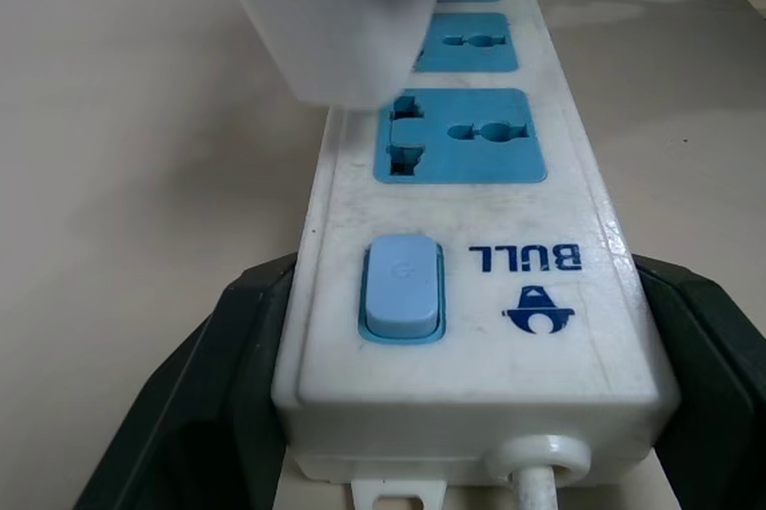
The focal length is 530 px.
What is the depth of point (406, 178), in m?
0.100
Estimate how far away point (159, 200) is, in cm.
14.8
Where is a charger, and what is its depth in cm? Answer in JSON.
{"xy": [327, 19], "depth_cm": 7.0}
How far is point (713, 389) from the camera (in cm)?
6.6
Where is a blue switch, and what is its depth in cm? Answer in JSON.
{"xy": [402, 289], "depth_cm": 7.9}
